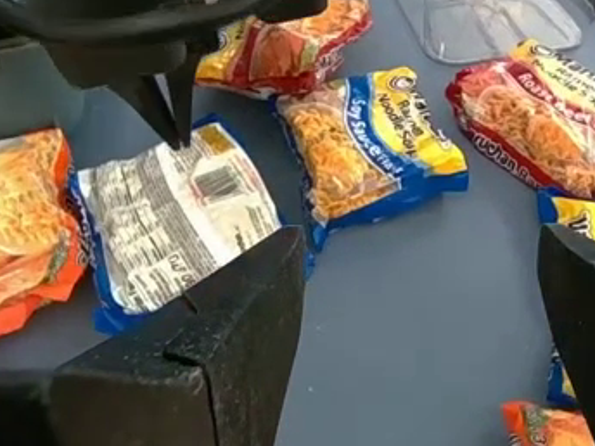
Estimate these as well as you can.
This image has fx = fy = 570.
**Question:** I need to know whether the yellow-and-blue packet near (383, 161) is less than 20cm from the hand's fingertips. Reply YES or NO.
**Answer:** NO

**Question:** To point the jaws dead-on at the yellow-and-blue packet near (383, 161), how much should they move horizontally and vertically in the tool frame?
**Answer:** left 1.1cm / down 6.7cm

